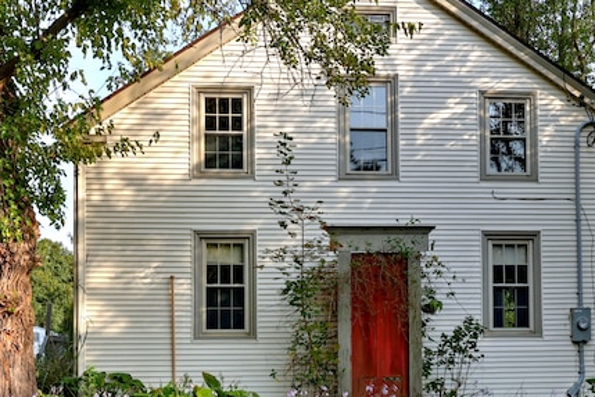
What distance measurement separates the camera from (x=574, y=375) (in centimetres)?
1443

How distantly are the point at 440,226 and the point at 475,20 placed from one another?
3424 mm

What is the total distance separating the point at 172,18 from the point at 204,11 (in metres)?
0.90

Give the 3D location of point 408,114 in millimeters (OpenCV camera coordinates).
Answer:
(1812, -1356, 15045)

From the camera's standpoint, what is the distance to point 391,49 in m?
15.1

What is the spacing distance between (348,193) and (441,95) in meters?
2.24

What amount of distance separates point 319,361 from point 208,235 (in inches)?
105

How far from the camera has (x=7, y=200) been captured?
32.7 feet

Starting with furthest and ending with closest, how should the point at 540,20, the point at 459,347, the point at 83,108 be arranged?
the point at 540,20 > the point at 459,347 > the point at 83,108

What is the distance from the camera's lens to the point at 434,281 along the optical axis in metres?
14.5

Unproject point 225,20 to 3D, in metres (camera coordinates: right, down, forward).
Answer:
(-0.98, -2.48, 13.41)

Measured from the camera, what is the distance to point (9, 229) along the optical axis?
9.81 m

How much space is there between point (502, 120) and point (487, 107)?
341 millimetres

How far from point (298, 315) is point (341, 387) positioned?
1.35 meters

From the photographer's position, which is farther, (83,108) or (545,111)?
(545,111)

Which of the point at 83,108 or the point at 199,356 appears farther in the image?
the point at 199,356

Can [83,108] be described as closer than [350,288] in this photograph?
Yes

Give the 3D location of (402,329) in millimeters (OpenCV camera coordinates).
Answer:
(1662, 2066, 14388)

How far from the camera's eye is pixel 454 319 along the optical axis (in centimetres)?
1448

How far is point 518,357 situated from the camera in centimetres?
1445

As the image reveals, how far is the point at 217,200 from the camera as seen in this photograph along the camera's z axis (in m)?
14.8

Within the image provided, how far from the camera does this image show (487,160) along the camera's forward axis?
1496 cm

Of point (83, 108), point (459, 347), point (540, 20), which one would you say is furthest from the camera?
point (540, 20)
